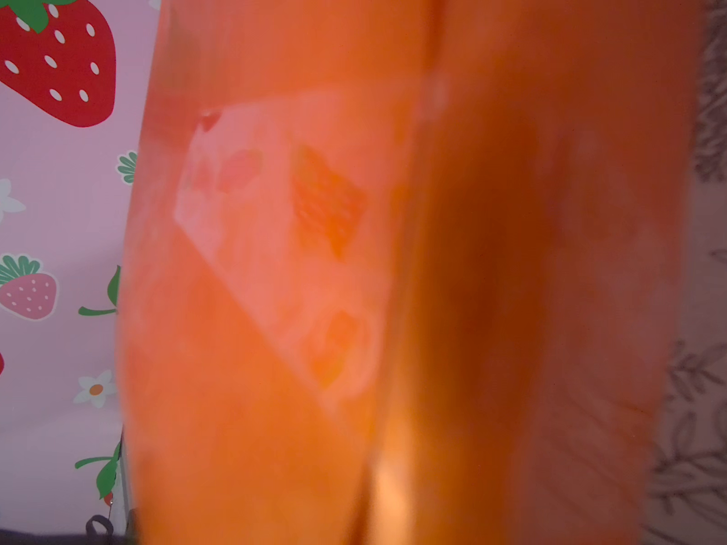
[INFO] camera range to the spot at x=703, y=430 (millimeters): 61
[INFO] the spot at x=119, y=266 distance from the spot at x=125, y=84 (millimeters): 287
[INFO] the spot at x=119, y=266 depth value (millimeters): 524
[INFO] measured distance the spot at x=703, y=430 to the spot at x=4, y=85 (millimeters): 716
